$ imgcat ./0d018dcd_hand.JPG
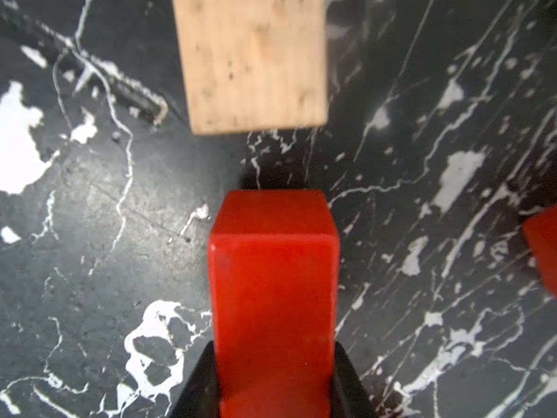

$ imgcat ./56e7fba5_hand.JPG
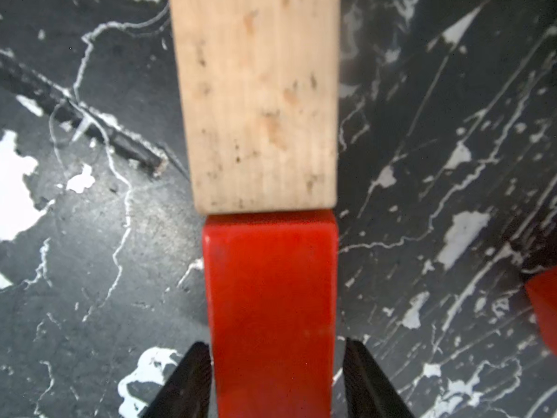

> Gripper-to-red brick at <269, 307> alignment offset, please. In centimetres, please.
left: 0.3 centimeters, then up: 3.1 centimeters
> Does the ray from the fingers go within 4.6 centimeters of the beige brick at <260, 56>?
no
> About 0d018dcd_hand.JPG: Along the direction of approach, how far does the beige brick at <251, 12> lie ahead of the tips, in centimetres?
0.9 centimeters
